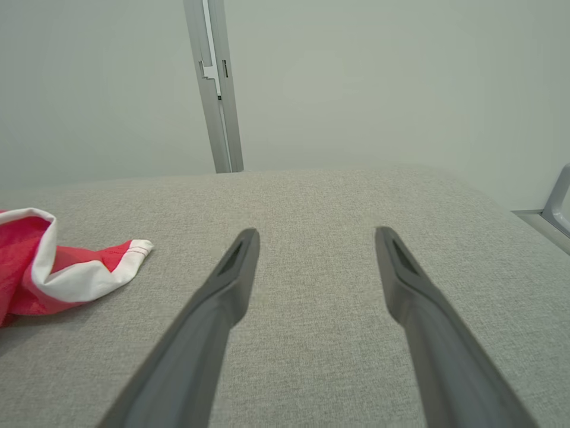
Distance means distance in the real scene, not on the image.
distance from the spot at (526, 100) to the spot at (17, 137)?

50.5 in

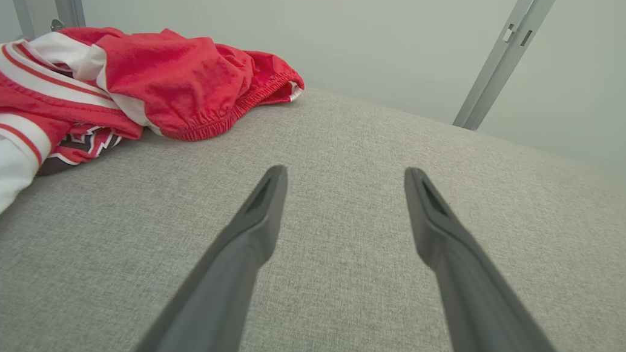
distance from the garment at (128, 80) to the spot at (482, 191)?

13.4 in

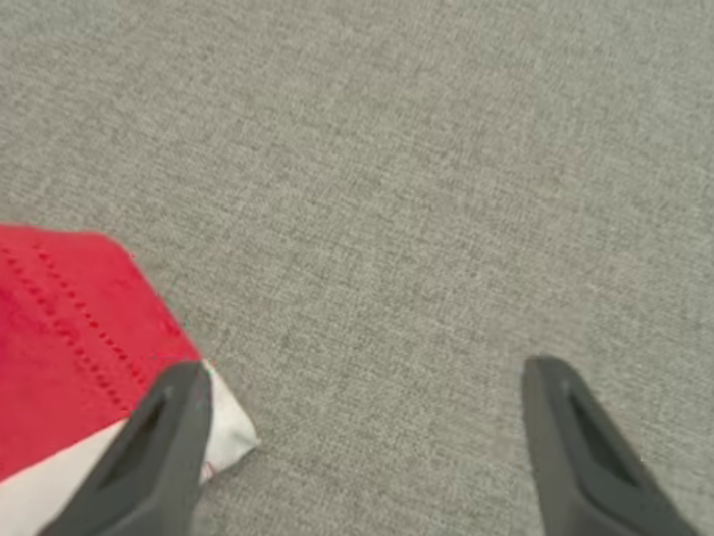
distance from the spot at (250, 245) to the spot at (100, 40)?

2.9 in

